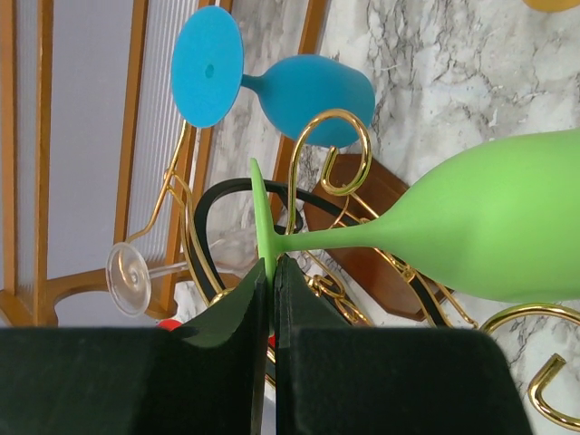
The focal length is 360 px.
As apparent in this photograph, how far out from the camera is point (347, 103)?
0.999 feet

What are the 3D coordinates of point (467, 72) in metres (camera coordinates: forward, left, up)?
(0.375, -0.185, 0.159)

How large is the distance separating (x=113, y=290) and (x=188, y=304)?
37.5 cm

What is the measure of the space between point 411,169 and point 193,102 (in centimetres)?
27.4

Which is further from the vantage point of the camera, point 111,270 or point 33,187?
point 33,187

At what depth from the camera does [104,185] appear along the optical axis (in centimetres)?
51.6

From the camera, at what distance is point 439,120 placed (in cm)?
39.6

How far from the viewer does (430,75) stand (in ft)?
1.300

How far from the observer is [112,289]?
0.342 m

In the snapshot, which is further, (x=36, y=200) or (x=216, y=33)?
(x=36, y=200)

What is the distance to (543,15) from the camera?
0.332 meters

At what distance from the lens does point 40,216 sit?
1.138 ft

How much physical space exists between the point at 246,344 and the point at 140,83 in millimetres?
485

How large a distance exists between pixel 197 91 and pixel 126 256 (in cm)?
17.0

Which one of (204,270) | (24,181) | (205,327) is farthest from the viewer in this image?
(24,181)

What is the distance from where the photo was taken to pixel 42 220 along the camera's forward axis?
35.0 centimetres

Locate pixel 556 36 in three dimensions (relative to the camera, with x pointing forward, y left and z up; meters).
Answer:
(0.328, -0.246, 0.173)
